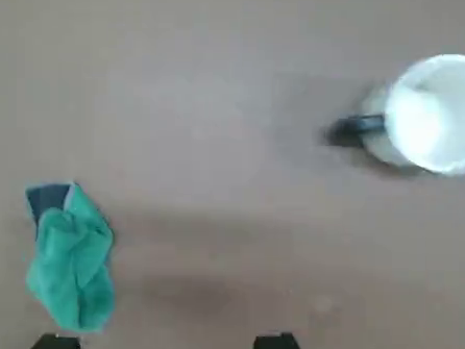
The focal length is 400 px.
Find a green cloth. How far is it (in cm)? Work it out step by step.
Pixel: (70, 281)
Opposite edges: (68, 191), (70, 329)
Apparent size = √((70 − 68)² + (329 − 191)²) = 138 px
Physical size ≈ 14.6 cm
Distance = focal length × physical size ÷ apparent size = 400 × 14.6 ÷ 138 = 42.3 cm
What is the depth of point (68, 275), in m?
0.413
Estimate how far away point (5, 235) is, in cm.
44.4
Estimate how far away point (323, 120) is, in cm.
41.4
